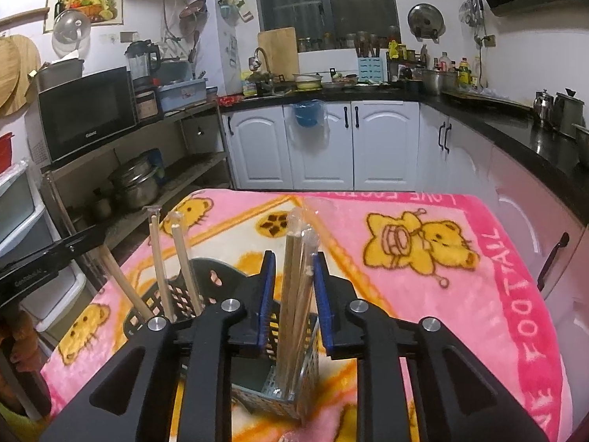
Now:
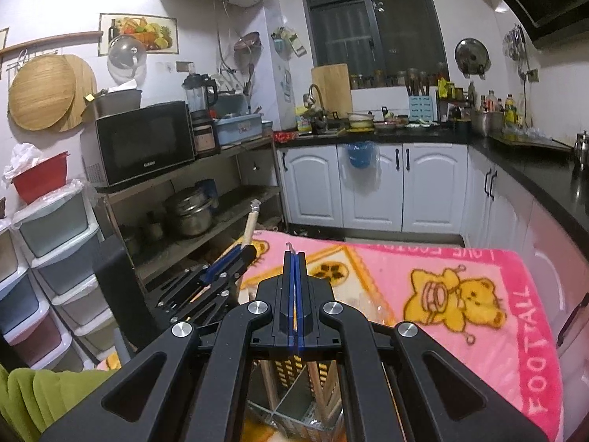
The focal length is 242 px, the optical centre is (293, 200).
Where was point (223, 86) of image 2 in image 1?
[166, 54]
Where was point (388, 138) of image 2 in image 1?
[335, 96]
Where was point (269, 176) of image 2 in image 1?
[215, 141]
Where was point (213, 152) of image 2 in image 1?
[156, 118]
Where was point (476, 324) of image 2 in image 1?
[447, 266]
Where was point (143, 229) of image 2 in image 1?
[91, 209]
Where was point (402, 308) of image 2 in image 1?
[361, 253]
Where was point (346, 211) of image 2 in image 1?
[296, 172]
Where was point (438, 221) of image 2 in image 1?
[392, 179]
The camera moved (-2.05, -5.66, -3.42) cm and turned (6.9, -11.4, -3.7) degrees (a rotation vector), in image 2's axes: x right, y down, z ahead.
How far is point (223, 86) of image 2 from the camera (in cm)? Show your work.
Match in image 1: (166, 54)
Lens distortion: too large to triangulate
Depth by eye ≈ 163.4 cm
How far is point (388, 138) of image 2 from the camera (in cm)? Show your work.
Match in image 1: (335, 96)
Lens distortion: too large to triangulate
Depth by eye ≈ 130.5 cm
